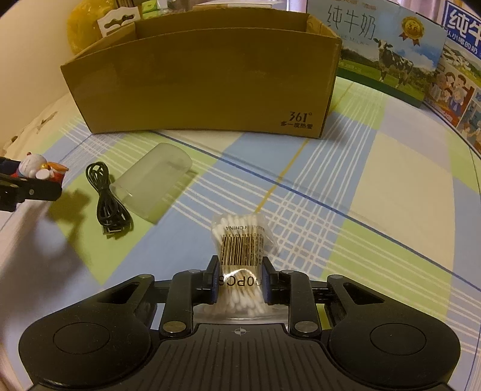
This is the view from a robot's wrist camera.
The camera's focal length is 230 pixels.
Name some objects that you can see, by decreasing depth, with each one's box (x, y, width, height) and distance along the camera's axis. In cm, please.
translucent plastic cup: [110, 143, 82, 80], 21.0 cm
brown cardboard box: [61, 8, 280, 129], 18.4 cm
black coiled cable: [85, 162, 47, 72], 17.6 cm

